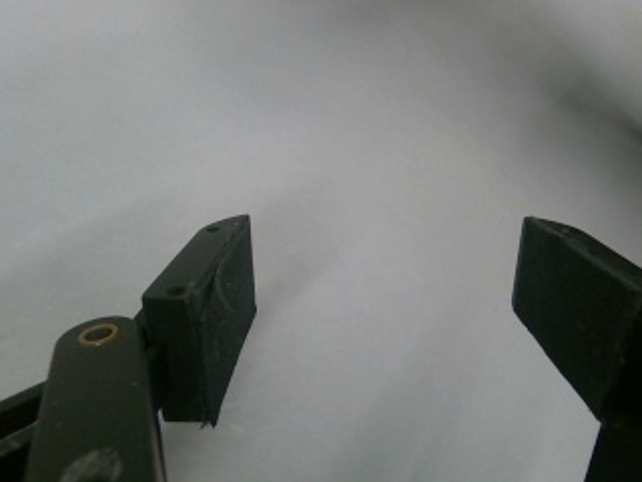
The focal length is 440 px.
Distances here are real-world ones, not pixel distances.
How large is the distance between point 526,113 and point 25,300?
26.4cm

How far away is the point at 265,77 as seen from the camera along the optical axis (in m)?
0.188

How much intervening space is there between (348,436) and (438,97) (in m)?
0.174

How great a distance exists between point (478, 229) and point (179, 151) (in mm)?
135

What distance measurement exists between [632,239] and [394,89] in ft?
0.566

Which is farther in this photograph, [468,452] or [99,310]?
[468,452]

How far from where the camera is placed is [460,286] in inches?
7.26

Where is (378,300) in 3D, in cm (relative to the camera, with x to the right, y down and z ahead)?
(2.2, 2.3, 16.6)

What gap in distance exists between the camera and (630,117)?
311 mm

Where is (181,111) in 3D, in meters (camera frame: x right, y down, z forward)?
(-0.052, -0.048, 0.165)

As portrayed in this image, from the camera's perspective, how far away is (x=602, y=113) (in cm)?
29.7

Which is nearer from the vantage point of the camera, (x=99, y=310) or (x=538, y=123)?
(x=99, y=310)

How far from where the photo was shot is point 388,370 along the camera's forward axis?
156 millimetres

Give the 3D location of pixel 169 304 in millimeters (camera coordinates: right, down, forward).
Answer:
(-24, 10, 70)

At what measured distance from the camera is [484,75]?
25.6 centimetres

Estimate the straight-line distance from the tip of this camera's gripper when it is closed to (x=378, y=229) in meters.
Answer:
0.069

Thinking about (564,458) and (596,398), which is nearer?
(596,398)

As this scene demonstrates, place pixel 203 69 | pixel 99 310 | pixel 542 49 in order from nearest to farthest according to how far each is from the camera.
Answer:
pixel 99 310
pixel 203 69
pixel 542 49

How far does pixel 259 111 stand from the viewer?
0.588 feet

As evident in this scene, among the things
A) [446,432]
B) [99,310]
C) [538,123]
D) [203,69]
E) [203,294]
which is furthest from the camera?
[538,123]

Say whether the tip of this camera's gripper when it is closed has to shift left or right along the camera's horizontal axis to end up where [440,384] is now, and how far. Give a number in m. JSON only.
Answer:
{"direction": "right", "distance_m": 0.030}

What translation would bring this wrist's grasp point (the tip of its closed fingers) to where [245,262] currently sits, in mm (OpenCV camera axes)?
(-32, 3, -13)

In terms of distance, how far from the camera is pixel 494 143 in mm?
234

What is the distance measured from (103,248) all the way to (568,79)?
310 millimetres

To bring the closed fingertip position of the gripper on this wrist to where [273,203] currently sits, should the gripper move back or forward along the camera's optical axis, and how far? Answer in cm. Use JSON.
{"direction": "forward", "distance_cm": 5.4}

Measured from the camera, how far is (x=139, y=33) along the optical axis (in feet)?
0.562

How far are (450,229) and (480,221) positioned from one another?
2.1 centimetres
